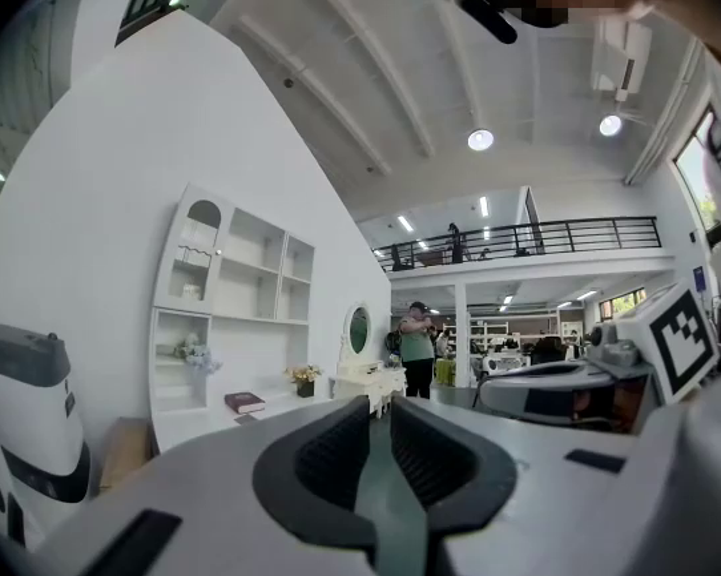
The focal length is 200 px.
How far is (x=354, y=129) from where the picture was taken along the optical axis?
14.058ft

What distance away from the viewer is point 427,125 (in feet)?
13.96

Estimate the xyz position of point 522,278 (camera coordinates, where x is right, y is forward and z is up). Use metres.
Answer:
(3.487, 3.614, 0.255)

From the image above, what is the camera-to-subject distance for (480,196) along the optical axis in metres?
4.54

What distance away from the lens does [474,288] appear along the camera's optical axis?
4536mm

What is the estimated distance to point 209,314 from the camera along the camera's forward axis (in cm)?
89.9

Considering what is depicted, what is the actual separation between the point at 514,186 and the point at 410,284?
3725mm

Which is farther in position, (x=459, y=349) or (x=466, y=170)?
(x=466, y=170)

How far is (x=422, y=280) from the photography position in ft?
15.69

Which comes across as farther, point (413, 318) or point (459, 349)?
point (459, 349)

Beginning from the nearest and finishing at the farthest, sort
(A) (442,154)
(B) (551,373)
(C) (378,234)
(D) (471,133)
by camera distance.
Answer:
1. (B) (551,373)
2. (D) (471,133)
3. (A) (442,154)
4. (C) (378,234)

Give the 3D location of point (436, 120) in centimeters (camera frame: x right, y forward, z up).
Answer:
(179.2, 403.6, 420.7)

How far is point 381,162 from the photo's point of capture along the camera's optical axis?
522.1 cm

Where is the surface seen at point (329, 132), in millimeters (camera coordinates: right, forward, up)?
(-823, 4354, 3845)

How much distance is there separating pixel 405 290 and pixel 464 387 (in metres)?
2.77

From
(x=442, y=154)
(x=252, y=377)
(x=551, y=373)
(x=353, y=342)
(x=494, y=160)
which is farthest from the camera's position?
(x=442, y=154)

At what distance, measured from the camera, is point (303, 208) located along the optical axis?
1.80 meters

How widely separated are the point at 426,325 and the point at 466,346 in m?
2.26

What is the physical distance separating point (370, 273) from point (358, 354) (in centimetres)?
109.8

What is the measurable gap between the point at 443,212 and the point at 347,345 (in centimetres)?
513.3

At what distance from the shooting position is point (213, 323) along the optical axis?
1107 millimetres

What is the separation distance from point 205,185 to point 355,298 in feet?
5.97
